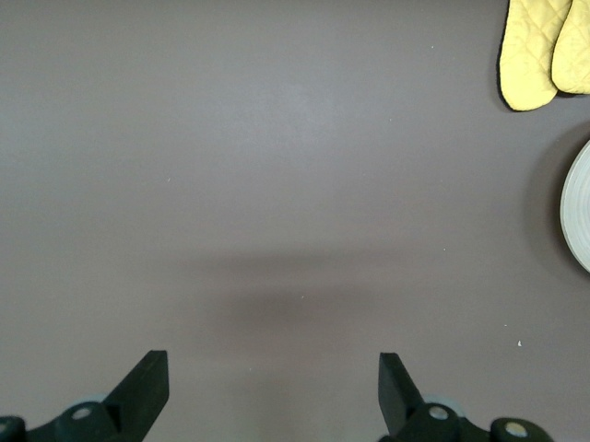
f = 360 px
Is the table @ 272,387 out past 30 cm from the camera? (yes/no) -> Yes
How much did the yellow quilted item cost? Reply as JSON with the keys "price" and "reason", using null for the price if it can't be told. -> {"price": null, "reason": "The photo doesn't show what it cost."}
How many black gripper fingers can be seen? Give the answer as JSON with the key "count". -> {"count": 2}
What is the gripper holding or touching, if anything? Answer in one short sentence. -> The gripper isn't holding anything.
